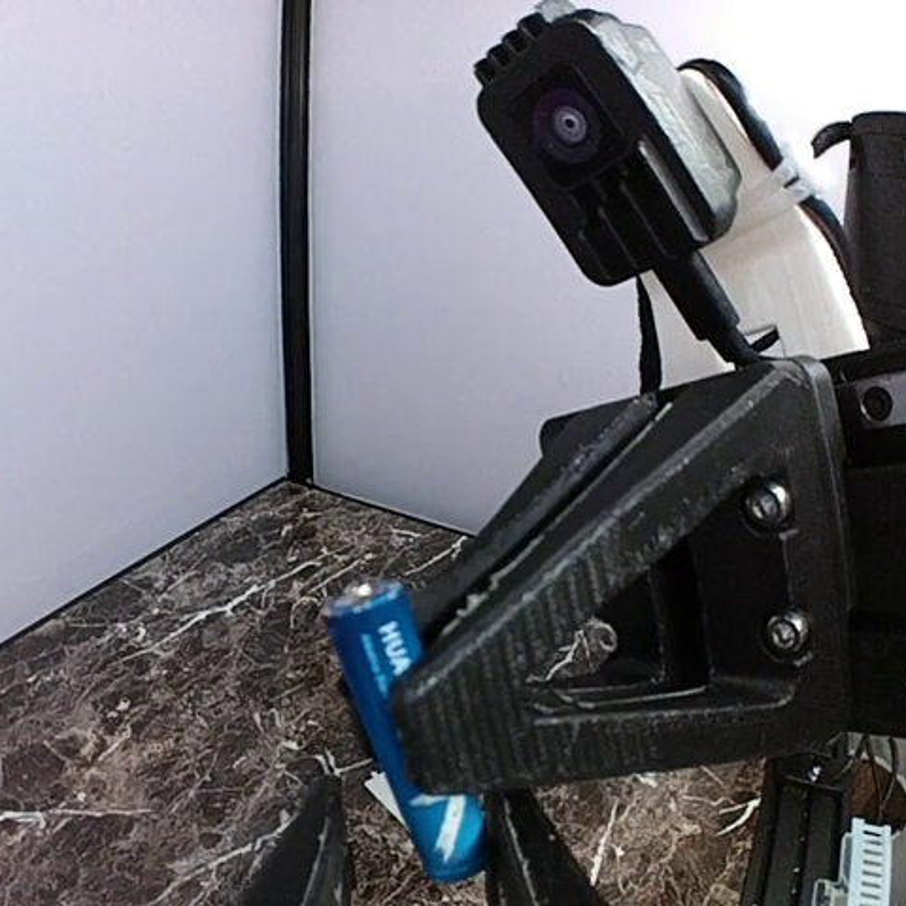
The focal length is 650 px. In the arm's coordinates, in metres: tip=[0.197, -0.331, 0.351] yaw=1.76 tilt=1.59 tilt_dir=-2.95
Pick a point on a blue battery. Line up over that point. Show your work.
Blue battery: pixel (374, 631)
Where the gripper would land: (418, 799)
Offset right in the image ≈ -0.006 m
Offset up in the image ≈ -0.001 m
Image right, in the arm's axes = (cos(yaw), sin(yaw)) = (cos(1.76), sin(1.76)) = (-0.188, 0.982)
Image up, in the arm's axes = (-sin(yaw), cos(yaw)) = (-0.982, -0.188)
Move = offset right × image right + offset up × image up = -0.006 × (-0.188, 0.982) + (-0.001) × (-0.982, -0.188) = (0.002, -0.006) m
Target = tip + move = (0.197, -0.331) + (0.002, -0.006) = (0.199, -0.337) m
Distance to move = √(0.002² + (-0.006)²) = 0.006 m
Already lined up (within 0.02 m)? 0.006 < 0.02, so yes
